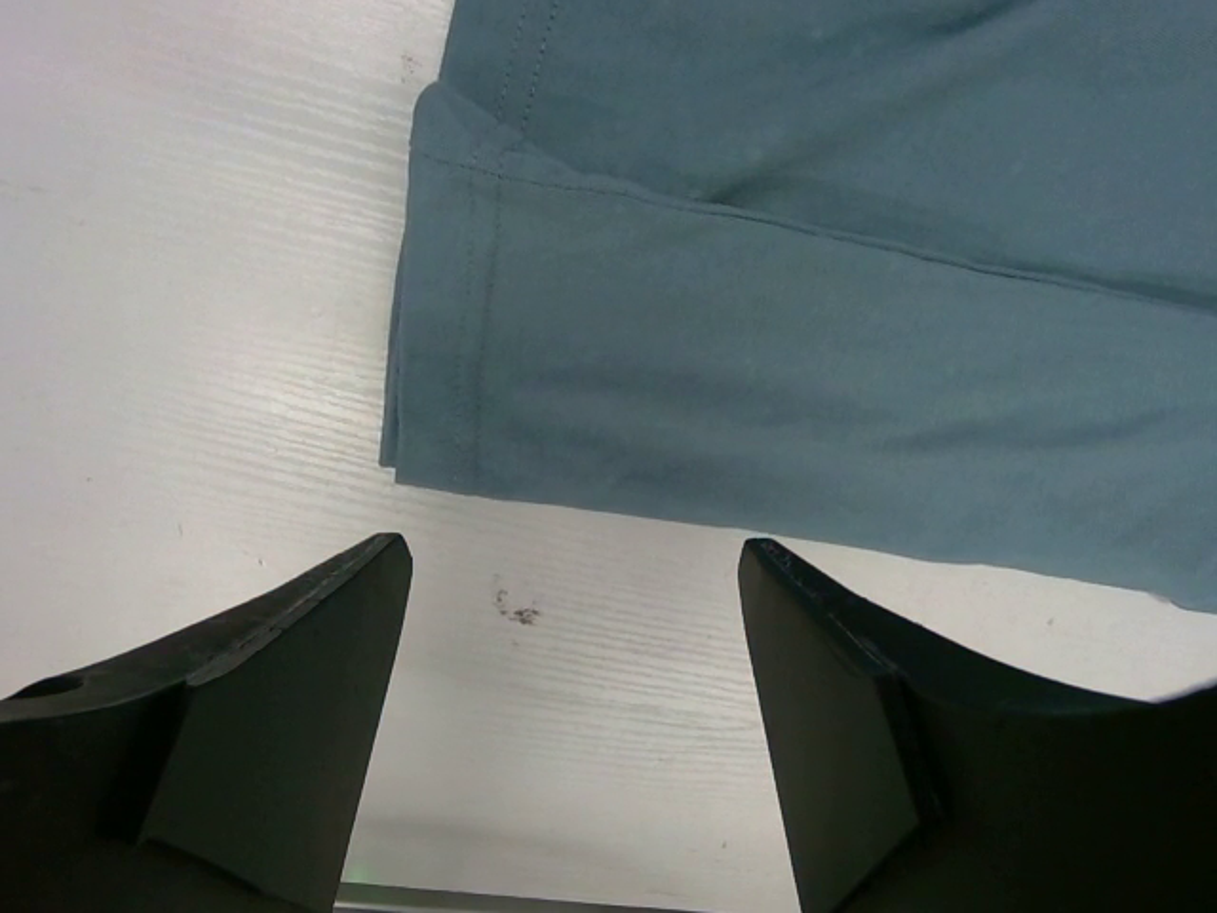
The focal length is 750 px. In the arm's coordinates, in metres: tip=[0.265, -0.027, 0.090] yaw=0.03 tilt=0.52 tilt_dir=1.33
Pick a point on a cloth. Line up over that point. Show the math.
Cloth: at (833, 271)
Going straight down, the gripper lands at: (543, 428)
Gap right in the picture ≈ 0.083 m
Gap up in the picture ≈ 0.045 m
Picture right, in the arm's axes = (cos(yaw), sin(yaw)) = (cos(0.03), sin(0.03)) = (1.000, 0.030)
Picture up, in the arm's axes = (-sin(yaw), cos(yaw)) = (-0.030, 1.000)
Move = gap right * picture right + gap up * picture up = 0.083 * (1.000, 0.030) + 0.045 * (-0.030, 1.000) = (0.082, 0.047) m
New position = tip + move = (0.265, -0.027) + (0.082, 0.047) = (0.347, 0.020) m
Distance to move = sqrt(0.082^2 + 0.047^2) = 0.095 m
Lined up before moving (within 0.02 m)? 0.095 >= 0.02, so no
